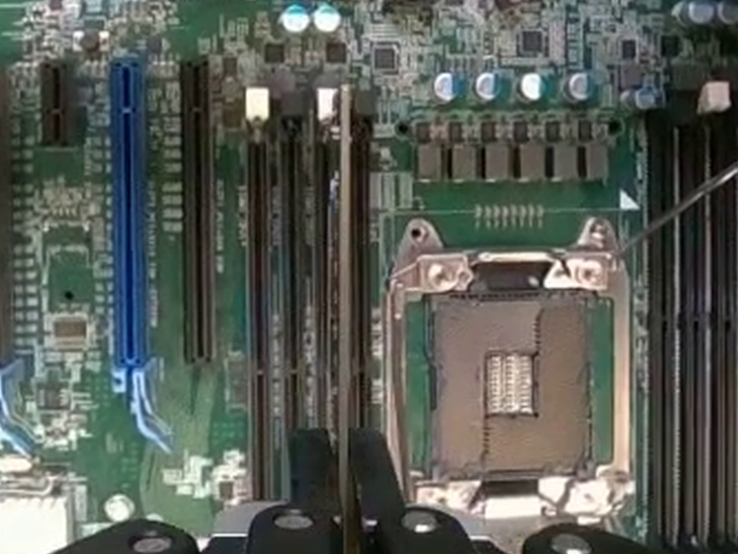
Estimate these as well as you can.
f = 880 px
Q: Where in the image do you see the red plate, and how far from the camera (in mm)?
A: I can't see the red plate here.
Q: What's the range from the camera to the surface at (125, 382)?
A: 250 millimetres
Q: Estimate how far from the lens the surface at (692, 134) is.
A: 279 millimetres
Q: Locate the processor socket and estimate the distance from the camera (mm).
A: (508, 368), 281 millimetres
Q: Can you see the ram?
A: yep
